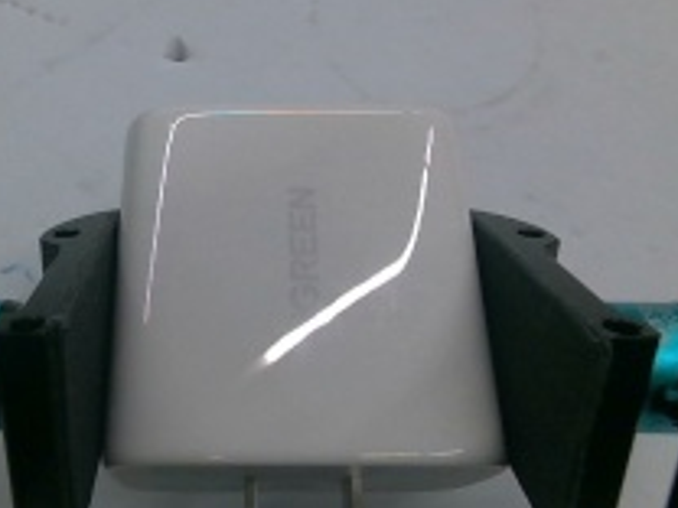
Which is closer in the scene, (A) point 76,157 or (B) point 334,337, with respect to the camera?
(B) point 334,337

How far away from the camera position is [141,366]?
0.074 m

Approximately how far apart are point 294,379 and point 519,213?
0.262ft

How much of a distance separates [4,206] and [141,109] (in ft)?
0.113

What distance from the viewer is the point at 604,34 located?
0.539 feet

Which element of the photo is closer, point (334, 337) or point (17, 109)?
point (334, 337)

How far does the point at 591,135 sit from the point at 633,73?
0.065 feet

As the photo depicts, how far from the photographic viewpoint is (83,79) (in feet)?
0.475

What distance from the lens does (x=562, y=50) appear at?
16.1 cm

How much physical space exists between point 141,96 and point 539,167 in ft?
0.268

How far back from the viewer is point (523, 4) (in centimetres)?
16.5

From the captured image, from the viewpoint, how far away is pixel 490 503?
0.387ft

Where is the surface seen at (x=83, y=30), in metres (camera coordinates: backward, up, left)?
(-0.150, 0.049, 0.057)

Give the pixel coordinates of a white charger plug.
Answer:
(294, 304)

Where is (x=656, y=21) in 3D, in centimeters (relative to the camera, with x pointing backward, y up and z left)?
(-16.7, 5.1, -6.8)

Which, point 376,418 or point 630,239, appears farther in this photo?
point 630,239

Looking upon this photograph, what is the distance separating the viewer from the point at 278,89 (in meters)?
0.149

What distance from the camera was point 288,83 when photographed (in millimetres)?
150
